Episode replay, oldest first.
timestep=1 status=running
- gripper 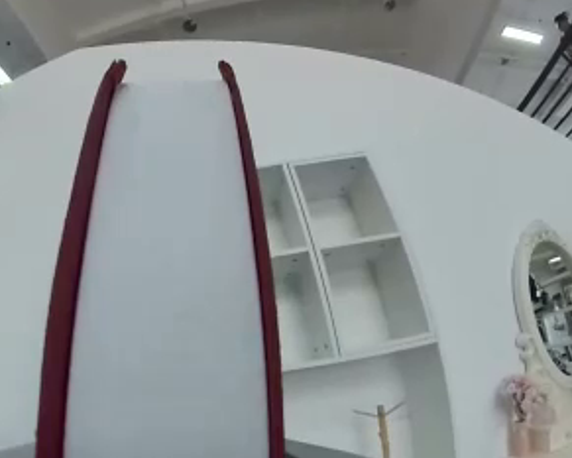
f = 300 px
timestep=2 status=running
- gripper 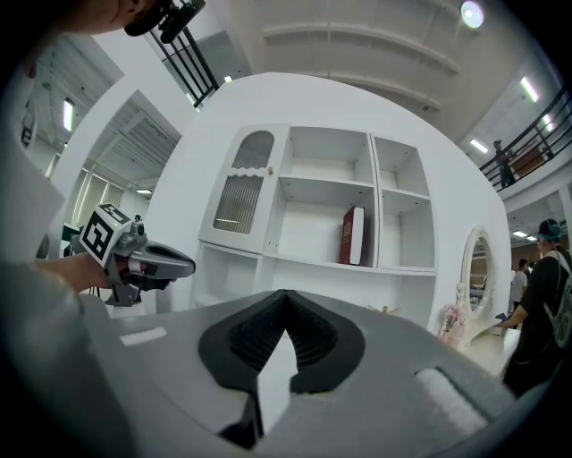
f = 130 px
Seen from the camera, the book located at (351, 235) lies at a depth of 18.0 in.
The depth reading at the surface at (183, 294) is 26.4 in.
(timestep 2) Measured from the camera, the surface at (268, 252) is 18.3 in away.
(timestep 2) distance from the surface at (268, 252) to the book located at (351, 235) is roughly 11.9 in
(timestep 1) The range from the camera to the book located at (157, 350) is 2.3 in.
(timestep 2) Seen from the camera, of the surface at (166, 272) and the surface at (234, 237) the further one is the surface at (234, 237).
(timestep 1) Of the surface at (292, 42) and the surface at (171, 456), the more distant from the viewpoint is the surface at (292, 42).
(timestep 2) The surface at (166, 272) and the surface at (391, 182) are 40.5 in apart.
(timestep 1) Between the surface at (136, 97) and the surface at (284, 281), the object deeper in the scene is the surface at (284, 281).
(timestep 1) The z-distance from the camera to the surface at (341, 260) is 39.9 in.
